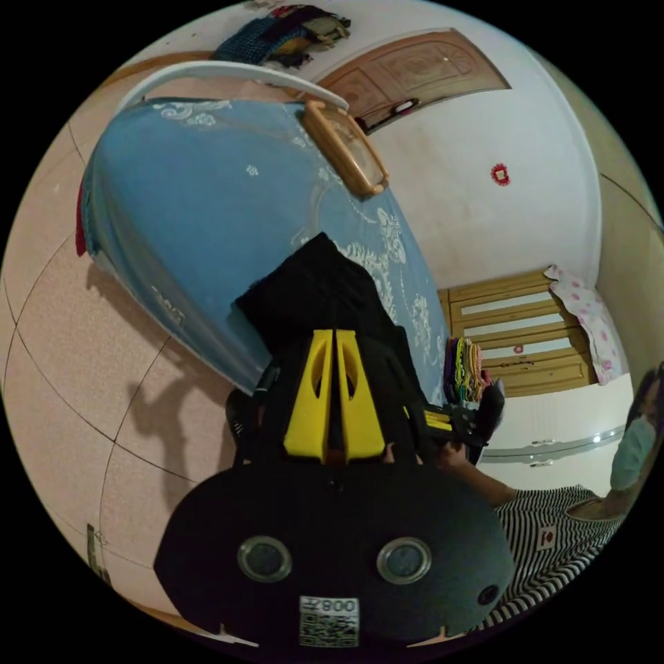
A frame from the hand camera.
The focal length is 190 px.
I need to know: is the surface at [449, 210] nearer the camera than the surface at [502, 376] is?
No
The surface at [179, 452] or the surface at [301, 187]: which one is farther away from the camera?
The surface at [179, 452]
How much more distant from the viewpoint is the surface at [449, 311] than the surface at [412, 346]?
219.4 centimeters
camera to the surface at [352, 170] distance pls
52.4 centimeters
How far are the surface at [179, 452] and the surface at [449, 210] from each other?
371.5 centimeters
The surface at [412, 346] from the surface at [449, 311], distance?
280.1 centimeters
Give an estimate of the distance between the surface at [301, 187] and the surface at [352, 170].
27.4 centimeters
